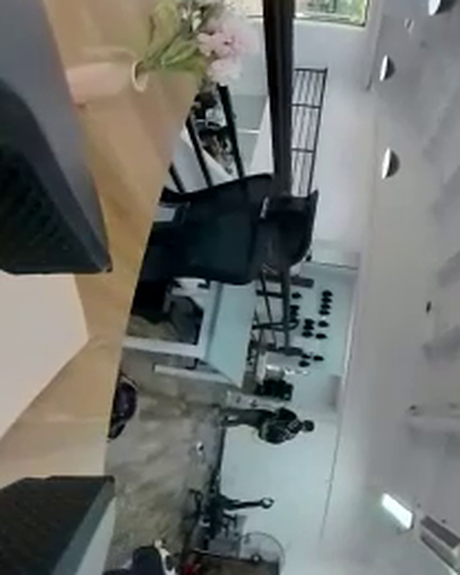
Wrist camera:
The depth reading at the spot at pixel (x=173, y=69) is 48.2 centimetres.
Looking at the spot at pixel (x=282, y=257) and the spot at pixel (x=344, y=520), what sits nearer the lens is the spot at pixel (x=282, y=257).
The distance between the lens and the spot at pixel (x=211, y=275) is 114.3 centimetres.
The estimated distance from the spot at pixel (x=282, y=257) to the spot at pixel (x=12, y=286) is 85.4 centimetres.
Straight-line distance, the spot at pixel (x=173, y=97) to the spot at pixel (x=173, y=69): 45.2 centimetres.
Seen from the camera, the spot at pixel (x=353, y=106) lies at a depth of 649.0 centimetres.
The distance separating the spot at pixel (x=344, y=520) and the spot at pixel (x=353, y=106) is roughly 789.7 centimetres.
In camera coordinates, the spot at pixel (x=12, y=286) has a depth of 37.9 centimetres.
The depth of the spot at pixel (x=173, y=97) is 88.9 centimetres.
